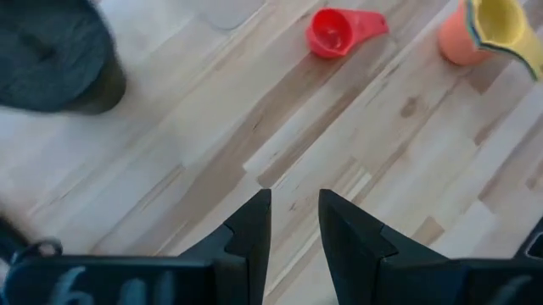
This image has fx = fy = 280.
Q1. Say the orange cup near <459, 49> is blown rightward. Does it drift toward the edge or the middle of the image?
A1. the edge

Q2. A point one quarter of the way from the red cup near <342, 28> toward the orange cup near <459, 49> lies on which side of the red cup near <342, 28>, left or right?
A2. right

